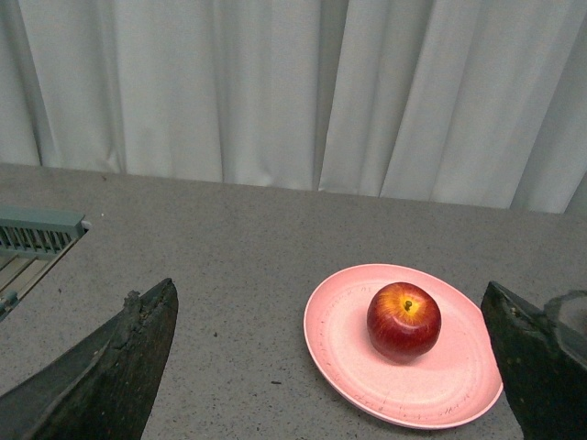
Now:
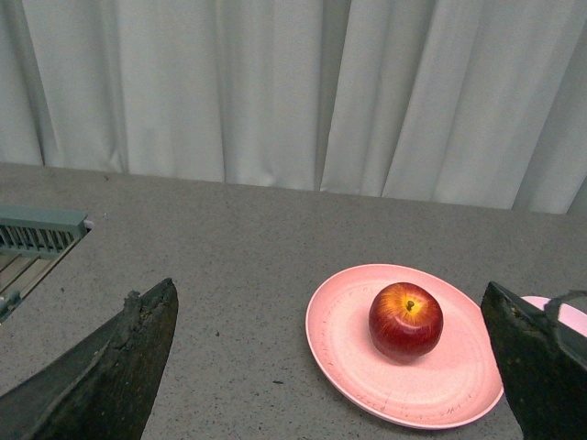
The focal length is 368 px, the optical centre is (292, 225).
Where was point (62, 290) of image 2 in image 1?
[60, 290]
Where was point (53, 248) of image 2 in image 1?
[51, 249]
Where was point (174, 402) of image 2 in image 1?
[172, 403]
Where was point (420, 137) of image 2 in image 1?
[418, 137]
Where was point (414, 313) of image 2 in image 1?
[412, 313]
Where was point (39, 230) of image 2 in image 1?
[37, 231]
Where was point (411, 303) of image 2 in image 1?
[409, 303]
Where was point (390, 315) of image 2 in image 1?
[388, 315]
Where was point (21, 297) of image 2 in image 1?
[18, 298]
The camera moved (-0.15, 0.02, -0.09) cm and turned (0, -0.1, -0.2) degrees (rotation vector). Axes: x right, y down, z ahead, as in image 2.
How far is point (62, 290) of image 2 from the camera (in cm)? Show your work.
Same point in image 1: (60, 290)
Lens distortion: small
Corrected for the turn = (60, 290) rotated by (0, 0.1, 0.2) degrees = (61, 289)
Disparity in x = 61 - 62 = -1 px, too small to triangulate
Depth ≈ 48.8 cm
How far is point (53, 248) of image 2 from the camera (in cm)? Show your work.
Same point in image 1: (51, 249)
Lens distortion: small
Corrected for the turn = (51, 249) rotated by (0, 0.1, 0.2) degrees = (52, 248)
Disparity in x = 52 - 53 = -1 px, too small to triangulate
Depth ≈ 64.8 cm
